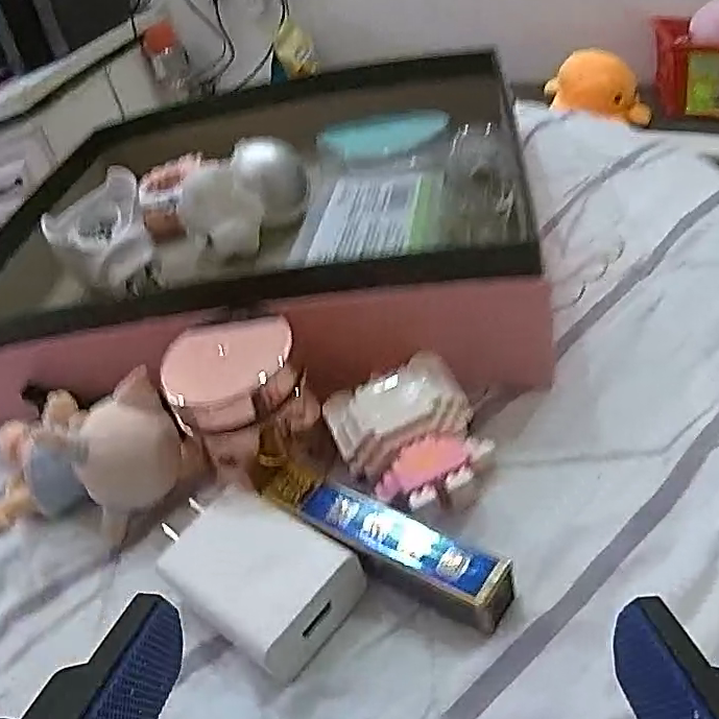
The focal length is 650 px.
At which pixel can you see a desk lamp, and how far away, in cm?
can't see any desk lamp
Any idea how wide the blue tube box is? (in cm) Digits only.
1.9
